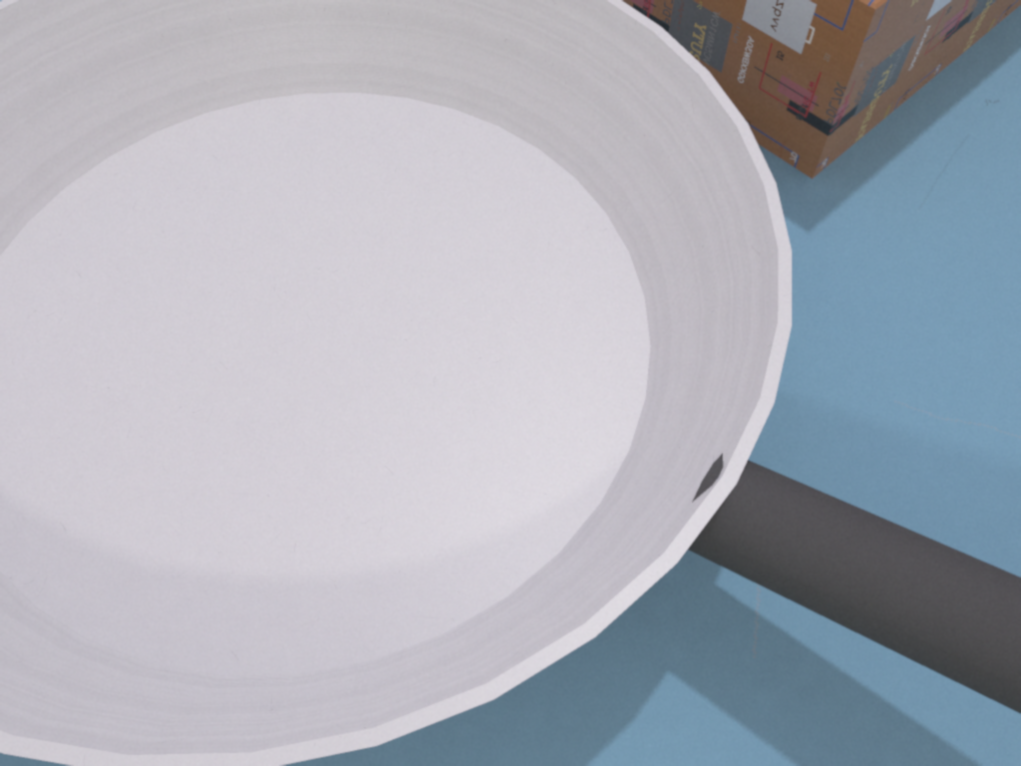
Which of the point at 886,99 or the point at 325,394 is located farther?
the point at 886,99

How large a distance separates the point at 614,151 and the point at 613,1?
41 millimetres

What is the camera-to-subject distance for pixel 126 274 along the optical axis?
0.863ft

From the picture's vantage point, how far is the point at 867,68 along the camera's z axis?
0.851 ft

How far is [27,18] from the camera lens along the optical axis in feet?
0.87

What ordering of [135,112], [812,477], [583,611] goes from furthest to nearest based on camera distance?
[135,112] > [812,477] > [583,611]

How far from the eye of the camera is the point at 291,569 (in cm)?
21.7

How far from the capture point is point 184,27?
286mm

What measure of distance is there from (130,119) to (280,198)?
56 mm

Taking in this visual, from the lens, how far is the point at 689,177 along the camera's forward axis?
0.815ft

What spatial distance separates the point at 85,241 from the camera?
10.61 inches

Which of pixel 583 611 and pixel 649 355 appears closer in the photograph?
pixel 583 611

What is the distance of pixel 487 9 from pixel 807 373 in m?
0.14

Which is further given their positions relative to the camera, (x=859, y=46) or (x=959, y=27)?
(x=959, y=27)

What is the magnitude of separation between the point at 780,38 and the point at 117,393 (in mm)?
204

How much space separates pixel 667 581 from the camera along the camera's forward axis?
0.22m

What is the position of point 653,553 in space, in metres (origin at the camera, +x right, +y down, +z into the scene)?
(0.027, 0.032, 0.179)

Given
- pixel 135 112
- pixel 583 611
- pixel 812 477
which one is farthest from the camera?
pixel 135 112

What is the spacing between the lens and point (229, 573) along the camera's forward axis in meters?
0.22

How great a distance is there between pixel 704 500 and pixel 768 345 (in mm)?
41

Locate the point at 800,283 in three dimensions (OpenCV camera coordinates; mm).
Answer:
(82, -28, 266)

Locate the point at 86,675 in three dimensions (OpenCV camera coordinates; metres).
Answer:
(-0.086, 0.059, 0.190)

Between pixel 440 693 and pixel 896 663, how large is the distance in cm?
10.8
